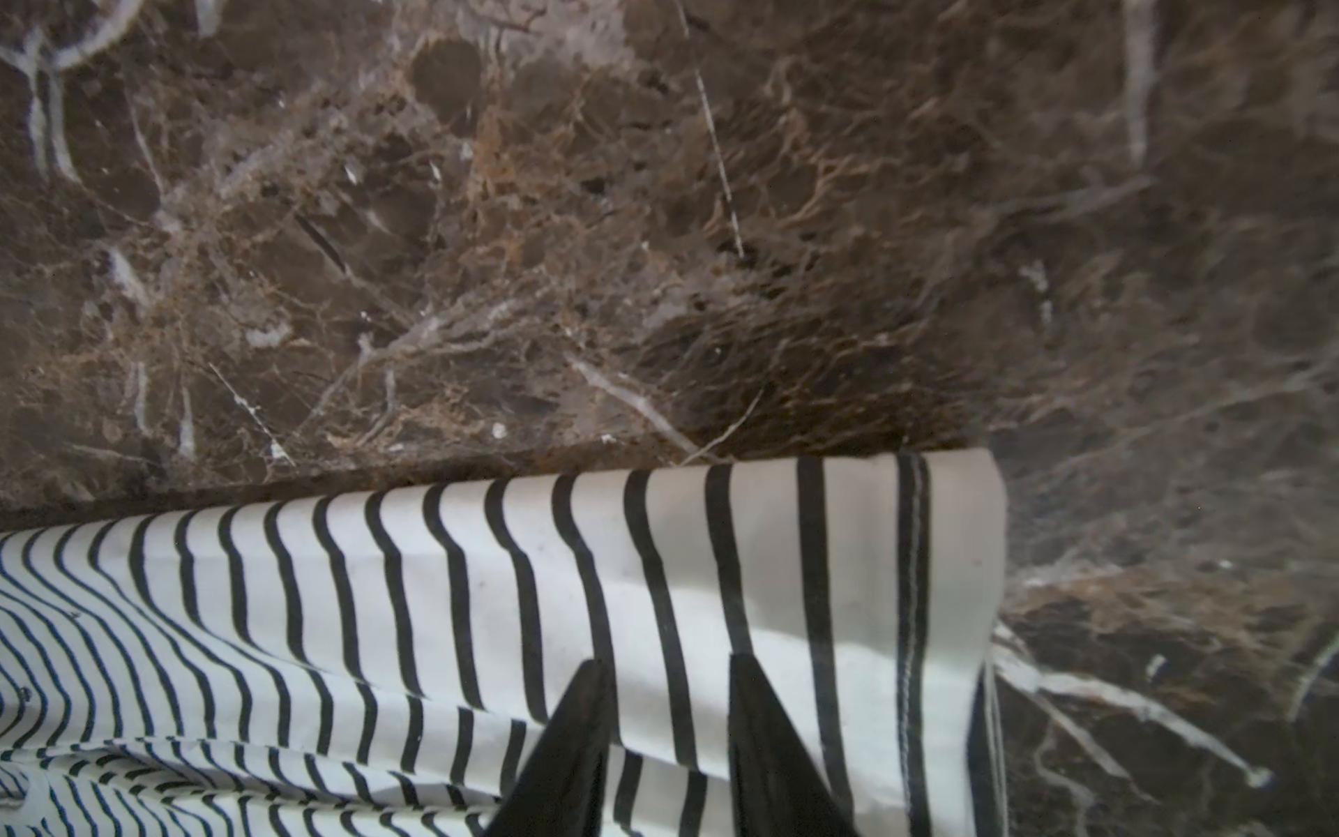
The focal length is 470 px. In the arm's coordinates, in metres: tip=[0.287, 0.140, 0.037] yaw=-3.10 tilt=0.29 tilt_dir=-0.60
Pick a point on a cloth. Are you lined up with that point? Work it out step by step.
Cloth: pixel (304, 667)
Spot straight below the gripper: (694, 598)
Offset right in the image ~ -0.113 m
Offset up in the image ~ -0.030 m
Image right, in the arm's axes = (cos(yaw), sin(yaw)) = (cos(-3.10), sin(-3.10)) = (-0.999, -0.042)
Image up, in the arm's axes = (-sin(yaw), cos(yaw)) = (0.042, -0.999)
Move = offset right * image right + offset up * image up = -0.113 * (-0.999, -0.042) + (-0.030) * (0.042, -0.999) = (0.112, 0.035) m
New position = tip + move = (0.287, 0.140) + (0.112, 0.035) = (0.399, 0.175) m
Distance to move = sqrt(0.112**2 + 0.035**2) = 0.117 m
Lined up (within 0.02 m)? 0.117 >= 0.02, so no
